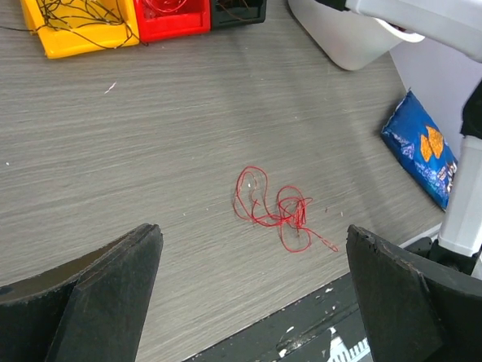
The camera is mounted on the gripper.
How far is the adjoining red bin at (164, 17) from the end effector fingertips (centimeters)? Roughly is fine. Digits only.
43
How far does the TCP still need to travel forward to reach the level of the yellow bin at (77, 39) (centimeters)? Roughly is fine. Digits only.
32
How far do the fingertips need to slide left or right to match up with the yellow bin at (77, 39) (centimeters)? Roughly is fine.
22 to the left
